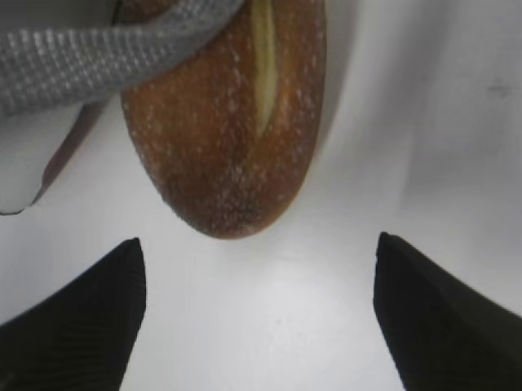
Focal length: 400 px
Q: To back the gripper away from the grey webbing handle along the image's horizontal axis, should it move left or right?
A: Right
Q: To end up at the grey webbing handle, should the bread be nudged left or right?
A: Left
Q: What depth direction, closer to the camera or farther from it, takes the bread to the grey webbing handle?
A: Closer
